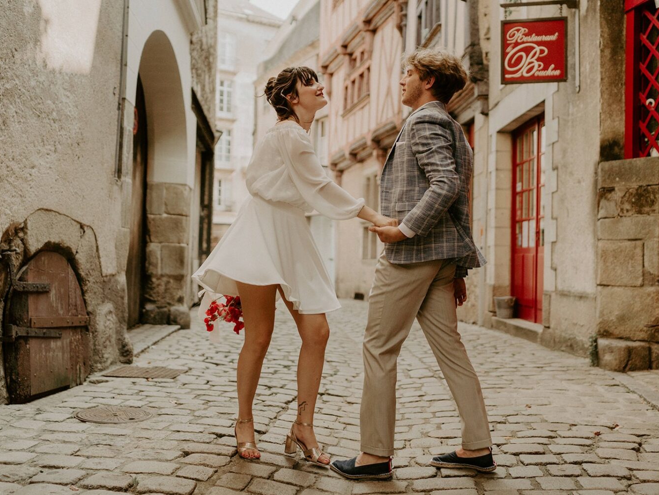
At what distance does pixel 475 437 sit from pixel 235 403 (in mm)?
1708

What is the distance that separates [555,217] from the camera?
6.74 m

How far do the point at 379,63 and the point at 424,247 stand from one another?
1293 cm

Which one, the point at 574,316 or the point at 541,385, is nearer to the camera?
the point at 541,385

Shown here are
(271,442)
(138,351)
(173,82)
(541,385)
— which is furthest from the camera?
(173,82)

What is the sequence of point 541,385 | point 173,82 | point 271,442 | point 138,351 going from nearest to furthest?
point 271,442, point 541,385, point 138,351, point 173,82

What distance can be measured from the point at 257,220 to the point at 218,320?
0.55 m

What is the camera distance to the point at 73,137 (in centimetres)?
446

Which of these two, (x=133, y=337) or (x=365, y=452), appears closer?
(x=365, y=452)

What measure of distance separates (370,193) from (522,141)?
26.6 feet

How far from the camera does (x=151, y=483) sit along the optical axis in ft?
8.26

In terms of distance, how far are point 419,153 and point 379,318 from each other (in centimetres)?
64

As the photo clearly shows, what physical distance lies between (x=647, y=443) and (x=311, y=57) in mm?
21513

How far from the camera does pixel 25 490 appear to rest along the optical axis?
2.38 m

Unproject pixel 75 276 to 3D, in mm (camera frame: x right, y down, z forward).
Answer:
(-1641, 187, 4565)

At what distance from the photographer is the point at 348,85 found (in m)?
17.4

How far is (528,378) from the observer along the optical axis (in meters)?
5.04

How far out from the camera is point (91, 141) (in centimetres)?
477

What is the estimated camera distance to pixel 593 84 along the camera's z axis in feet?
18.8

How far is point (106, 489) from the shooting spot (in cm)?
244

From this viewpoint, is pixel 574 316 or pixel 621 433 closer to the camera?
pixel 621 433

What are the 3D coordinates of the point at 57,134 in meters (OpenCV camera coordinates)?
(-1.61, -0.67, 4.19)

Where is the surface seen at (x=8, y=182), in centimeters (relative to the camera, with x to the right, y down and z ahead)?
(-164, -33, 362)
